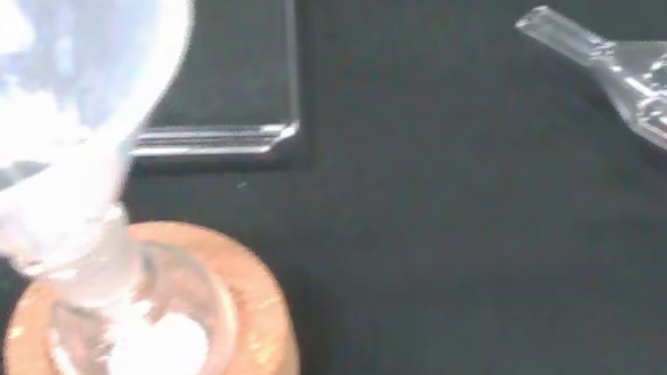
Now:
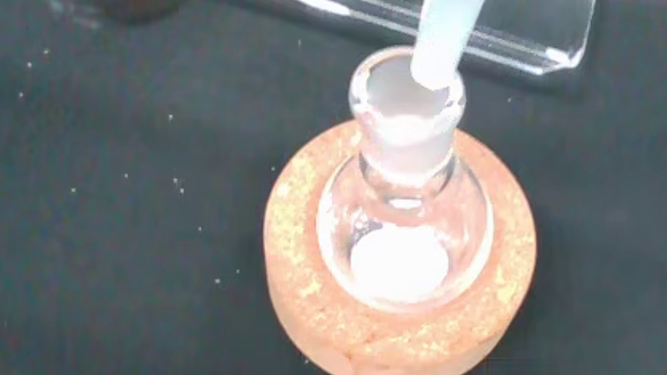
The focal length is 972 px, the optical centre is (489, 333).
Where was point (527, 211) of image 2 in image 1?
[265, 274]
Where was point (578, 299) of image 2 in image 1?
[358, 341]
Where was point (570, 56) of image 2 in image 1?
[287, 126]
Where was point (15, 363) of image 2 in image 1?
out of view
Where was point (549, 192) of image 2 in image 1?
[303, 253]
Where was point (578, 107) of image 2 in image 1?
[310, 169]
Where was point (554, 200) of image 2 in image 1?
[310, 259]
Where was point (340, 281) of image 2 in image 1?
out of view
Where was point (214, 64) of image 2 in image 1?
out of view
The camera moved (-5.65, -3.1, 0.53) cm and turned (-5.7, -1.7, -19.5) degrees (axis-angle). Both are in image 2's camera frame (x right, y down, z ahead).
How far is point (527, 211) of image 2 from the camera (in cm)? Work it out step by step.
Match in image 1: (265, 274)
Lens distortion: small
Without the rotation = (265, 274) rotated by (5.7, 1.7, 19.5) degrees = (341, 111)
Parallax in x = 341 - 527 = -186 px
Pixels from centre = 341 - 489 = -148 px
Depth = (focal length * move right - pixels from centre * move ahead) / parallax = (972 * (-5.65) - (-148) * 0.53) / (-186) = (-5491.8 - (-78.44)) / (-186) = -5413.36 / (-186) = 29.1 cm
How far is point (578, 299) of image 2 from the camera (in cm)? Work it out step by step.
Match in image 1: (358, 341)
Lens distortion: small
Without the rotation = (358, 341) rotated by (5.7, 1.7, 19.5) degrees = (407, 206)
Parallax in x = 407 - 578 = -171 px
Pixels from centre = 407 - 489 = -82 px
Depth = (focal length * move right - pixels from centre * move ahead) / parallax = (972 * (-5.65) - (-82) * 0.53) / (-171) = (-5491.8 - (-43.46)) / (-171) = -5448.34 / (-171) = 31.9 cm
